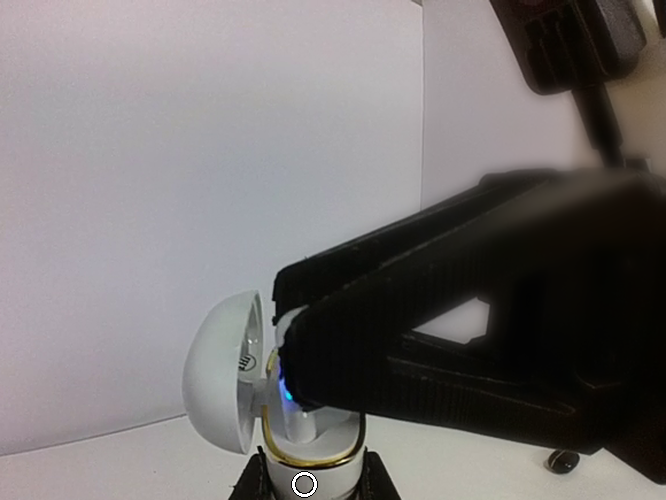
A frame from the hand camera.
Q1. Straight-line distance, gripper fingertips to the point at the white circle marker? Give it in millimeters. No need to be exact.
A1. Something like 22 mm.

